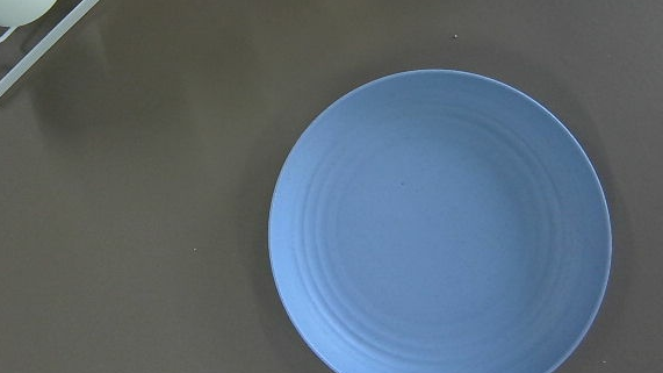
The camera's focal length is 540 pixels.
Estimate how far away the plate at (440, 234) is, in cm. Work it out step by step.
True size ≈ 23.0 cm
Edges: (269, 228), (610, 228)
Apparent size = 610 - 269 = 341 px
Depth = focal length · true size / apparent size = 540 · 23.0 / 341 = 36.4 cm
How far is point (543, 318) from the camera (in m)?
0.370
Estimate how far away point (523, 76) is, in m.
0.388
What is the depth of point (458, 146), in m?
0.386
